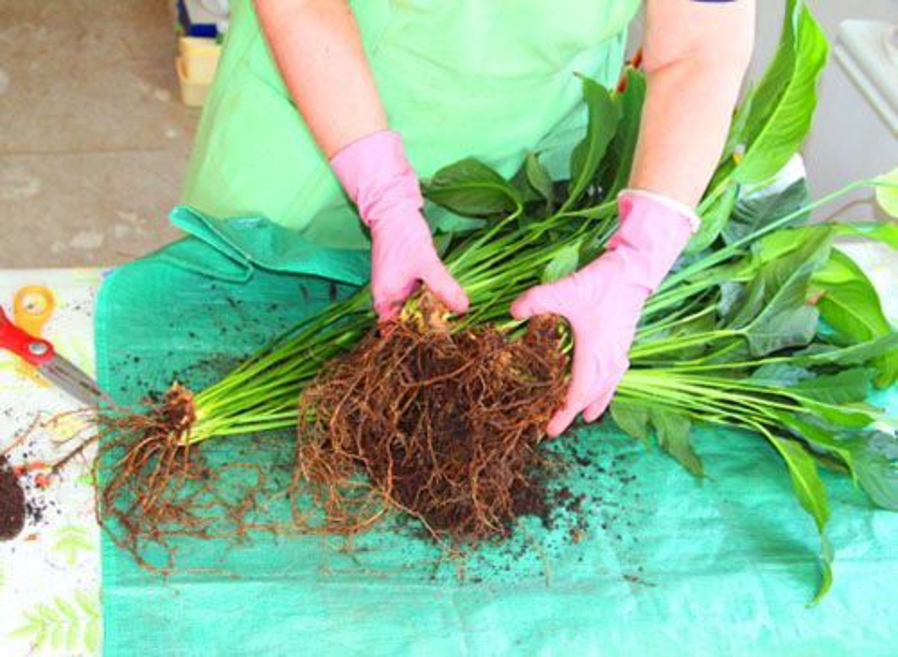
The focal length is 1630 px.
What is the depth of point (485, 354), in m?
1.44
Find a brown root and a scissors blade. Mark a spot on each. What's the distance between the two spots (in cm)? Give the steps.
Brown root: at (430, 428), depth ≈ 144.1 cm
Scissors blade: at (74, 381), depth ≈ 147.1 cm
Offset across the image ≈ 32.4 cm
Depth offset = 147.1 - 144.1 = 3.0 cm
Distance = √(offset across the image² + depth offset²) = √(32.4² + 3.0²) = 32.5 cm
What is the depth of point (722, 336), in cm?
159.1
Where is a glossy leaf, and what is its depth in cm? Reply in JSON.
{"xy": [809, 499], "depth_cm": 149.8}
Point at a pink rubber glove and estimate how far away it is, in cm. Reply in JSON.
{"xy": [611, 298], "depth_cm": 145.6}
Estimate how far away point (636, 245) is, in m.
1.46
